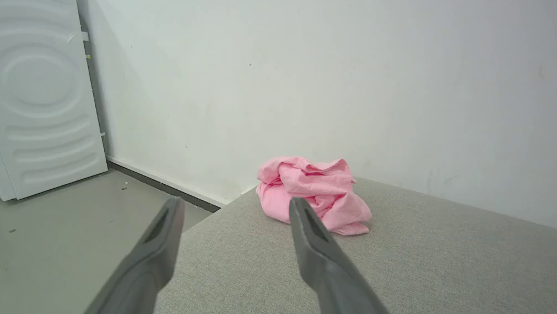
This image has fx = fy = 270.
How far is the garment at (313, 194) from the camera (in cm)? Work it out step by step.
Actual size ≈ 15.0 cm
Endpoints: (257, 192), (360, 197)
Size in pixels = √((360 - 257)² + (197 - 192)²) = 103 px
Distance = focal length × actual size / size in pixels = 270 × 15.0 / 103 = 39.3 cm
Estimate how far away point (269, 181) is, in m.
0.437
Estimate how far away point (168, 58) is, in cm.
101.9
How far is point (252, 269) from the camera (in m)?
0.325
